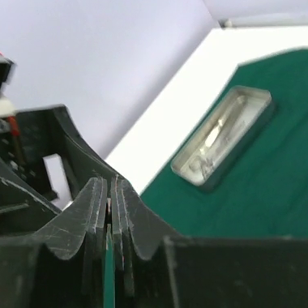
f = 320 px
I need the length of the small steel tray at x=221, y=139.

0.209 metres

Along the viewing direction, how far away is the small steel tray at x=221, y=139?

0.580 metres

